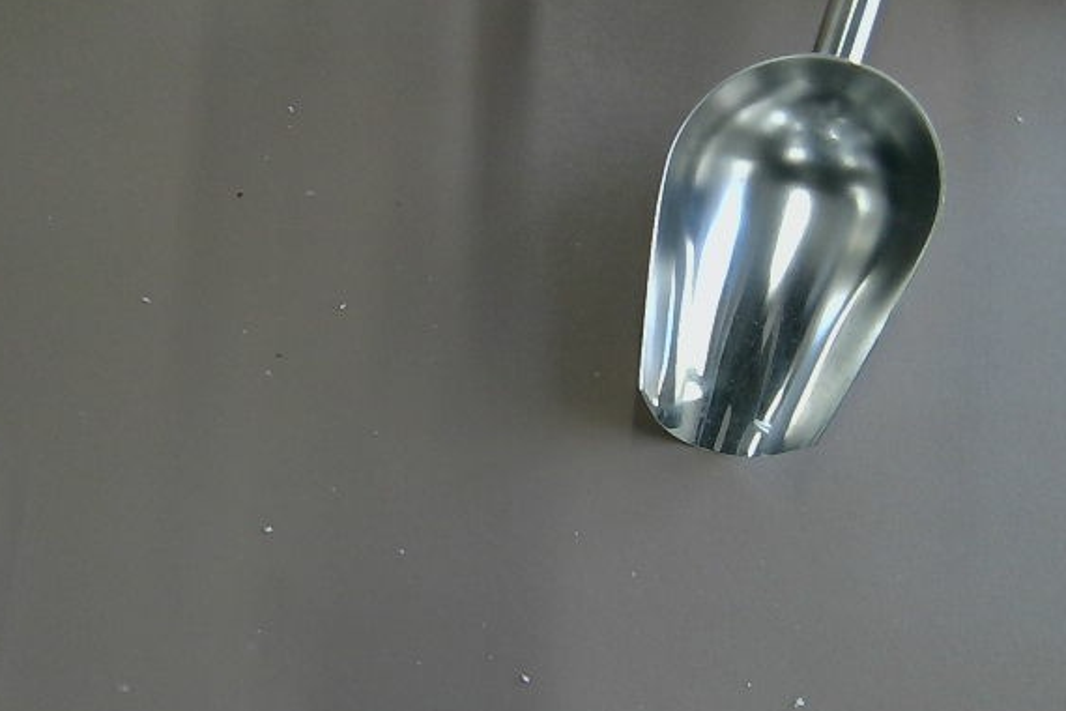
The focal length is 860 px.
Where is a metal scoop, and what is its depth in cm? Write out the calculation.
Pixel: (790, 251)
Opposite edges: (671, 142), (934, 221)
Apparent span = √((934 - 671)² + (221 - 142)²) = 275 px
Real span ≈ 9.6 cm
Depth = focal length · real span / apparent span = 860 · 9.6 / 275 = 30.0 cm
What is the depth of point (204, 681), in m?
0.345
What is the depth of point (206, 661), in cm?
34.6
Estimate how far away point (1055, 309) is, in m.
0.333
